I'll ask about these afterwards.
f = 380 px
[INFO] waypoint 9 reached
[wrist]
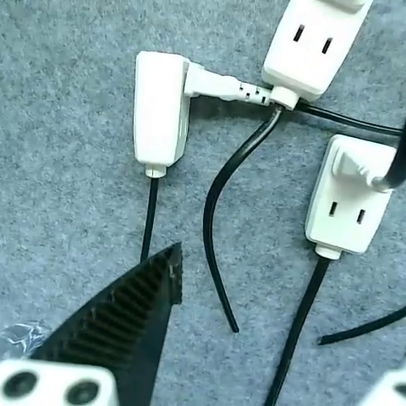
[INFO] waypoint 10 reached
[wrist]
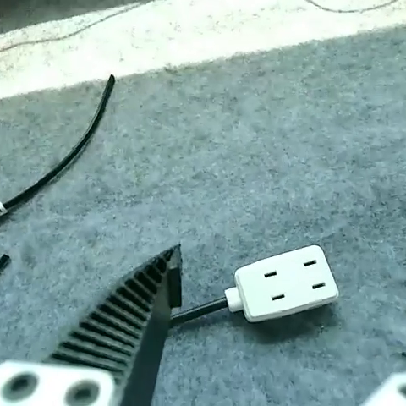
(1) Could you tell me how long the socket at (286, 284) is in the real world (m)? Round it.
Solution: ~0.06 metres
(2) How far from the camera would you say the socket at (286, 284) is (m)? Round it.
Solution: ~0.20 metres
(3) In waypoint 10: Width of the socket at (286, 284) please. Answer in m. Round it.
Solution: ~0.03 metres
